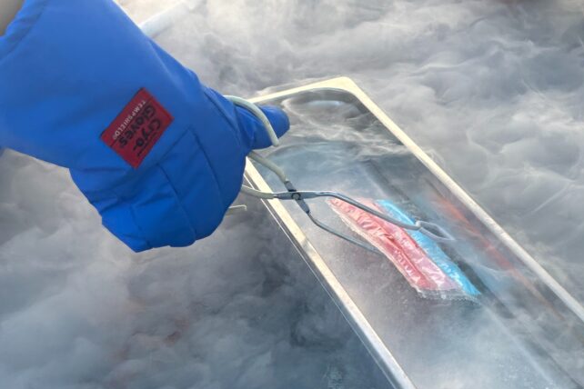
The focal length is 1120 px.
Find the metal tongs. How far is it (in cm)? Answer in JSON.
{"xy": [309, 195], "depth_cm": 101.4}
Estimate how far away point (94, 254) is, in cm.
106.8
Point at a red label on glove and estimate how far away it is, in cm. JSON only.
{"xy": [137, 128], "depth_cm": 90.6}
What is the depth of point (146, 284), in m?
1.04
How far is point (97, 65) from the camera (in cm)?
88.7
